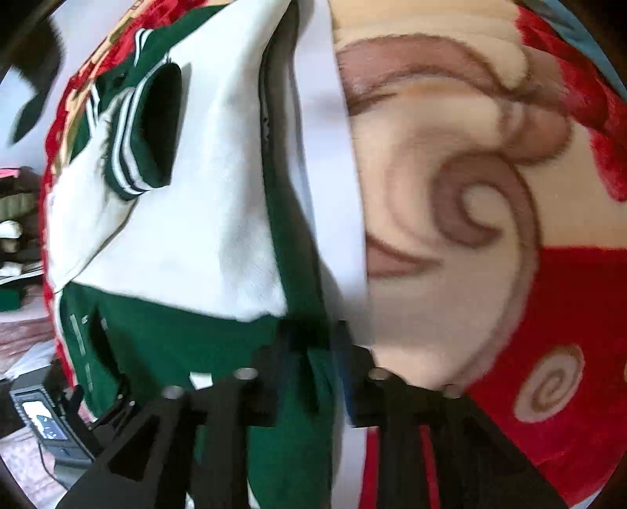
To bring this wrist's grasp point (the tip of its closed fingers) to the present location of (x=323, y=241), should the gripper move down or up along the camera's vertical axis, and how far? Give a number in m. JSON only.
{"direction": "up", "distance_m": 0.047}

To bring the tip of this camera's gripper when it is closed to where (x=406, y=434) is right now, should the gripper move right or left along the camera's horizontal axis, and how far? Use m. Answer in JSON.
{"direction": "right", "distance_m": 0.024}

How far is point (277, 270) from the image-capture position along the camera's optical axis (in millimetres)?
107

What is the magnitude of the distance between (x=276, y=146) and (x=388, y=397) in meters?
0.111

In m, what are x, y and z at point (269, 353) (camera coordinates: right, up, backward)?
(-0.017, -0.035, -0.088)

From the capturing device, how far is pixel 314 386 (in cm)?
11.8

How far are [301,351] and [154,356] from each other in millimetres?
122

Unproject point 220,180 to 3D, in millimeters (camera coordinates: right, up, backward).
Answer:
(-41, 37, -98)

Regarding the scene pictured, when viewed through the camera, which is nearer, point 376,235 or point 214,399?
point 214,399

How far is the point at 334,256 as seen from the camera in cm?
10.8

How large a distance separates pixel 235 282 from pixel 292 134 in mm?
75

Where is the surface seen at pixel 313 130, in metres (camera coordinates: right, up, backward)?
(0.001, 0.060, -0.096)

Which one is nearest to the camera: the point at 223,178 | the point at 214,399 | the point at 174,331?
the point at 214,399

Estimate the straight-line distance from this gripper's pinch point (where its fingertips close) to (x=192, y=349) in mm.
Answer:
77

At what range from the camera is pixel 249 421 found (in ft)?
0.204

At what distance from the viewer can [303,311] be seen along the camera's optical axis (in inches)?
4.28

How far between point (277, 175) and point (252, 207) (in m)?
0.019

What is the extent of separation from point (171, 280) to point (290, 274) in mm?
83

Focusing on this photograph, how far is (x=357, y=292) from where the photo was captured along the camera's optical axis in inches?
4.31

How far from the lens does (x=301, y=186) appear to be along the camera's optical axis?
105 millimetres

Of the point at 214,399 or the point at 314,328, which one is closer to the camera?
the point at 214,399

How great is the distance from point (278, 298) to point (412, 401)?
7.2 cm

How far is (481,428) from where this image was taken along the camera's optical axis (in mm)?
45

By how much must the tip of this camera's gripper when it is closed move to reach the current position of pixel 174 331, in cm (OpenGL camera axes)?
(-8.9, -0.7, -0.4)

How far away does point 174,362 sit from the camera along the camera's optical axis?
0.138 meters

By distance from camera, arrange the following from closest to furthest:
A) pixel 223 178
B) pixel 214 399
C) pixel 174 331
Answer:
pixel 214 399, pixel 223 178, pixel 174 331

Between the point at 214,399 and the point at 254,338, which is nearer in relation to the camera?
the point at 214,399
